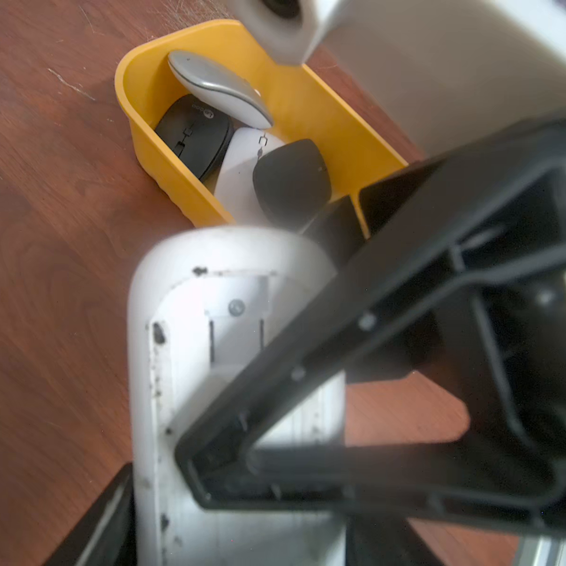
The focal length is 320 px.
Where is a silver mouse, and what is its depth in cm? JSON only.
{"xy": [218, 88], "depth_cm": 25.5}
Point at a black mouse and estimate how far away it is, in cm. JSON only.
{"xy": [194, 135], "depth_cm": 28.0}
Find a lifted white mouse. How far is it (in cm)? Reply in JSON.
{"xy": [228, 343], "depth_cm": 7.7}
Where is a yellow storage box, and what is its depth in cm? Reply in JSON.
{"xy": [312, 103], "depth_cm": 31.6}
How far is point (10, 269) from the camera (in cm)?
22.8
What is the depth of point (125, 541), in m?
0.063
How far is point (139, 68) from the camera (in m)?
0.249
